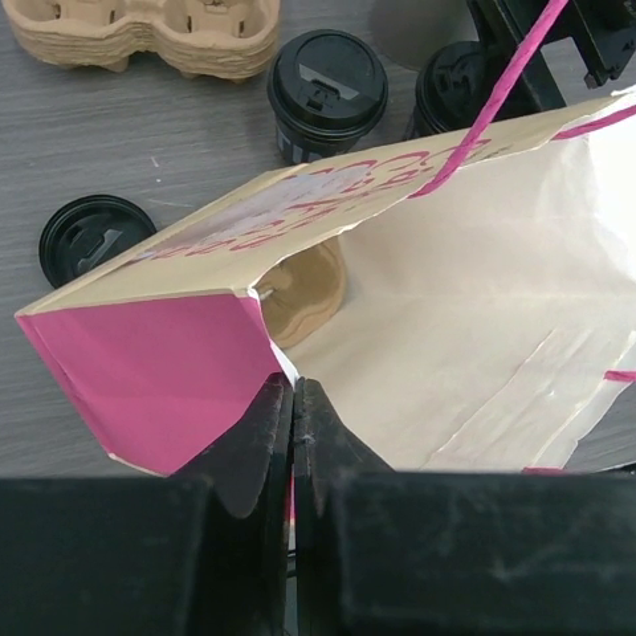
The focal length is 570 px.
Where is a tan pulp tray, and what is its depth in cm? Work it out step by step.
Position in the image: (212, 36)
Edges: (19, 40), (277, 40)
Apparent span = 277 − 19 = 258 px
True span ≈ 20.1 cm
Distance from the camera = focal length × true span / apparent span = 570 × 20.1 / 258 = 44.4 cm
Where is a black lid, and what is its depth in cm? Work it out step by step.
Position in the image: (100, 224)
Edges: (40, 259), (134, 205)
Apparent span = √((134 − 40)² + (259 − 205)²) = 108 px
True span ≈ 8.4 cm
Distance from the camera = focal length × true span / apparent span = 570 × 8.4 / 108 = 44.3 cm
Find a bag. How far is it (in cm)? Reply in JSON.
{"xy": [459, 301], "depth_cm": 29.6}
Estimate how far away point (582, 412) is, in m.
0.23
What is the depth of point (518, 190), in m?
0.26
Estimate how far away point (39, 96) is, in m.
0.49
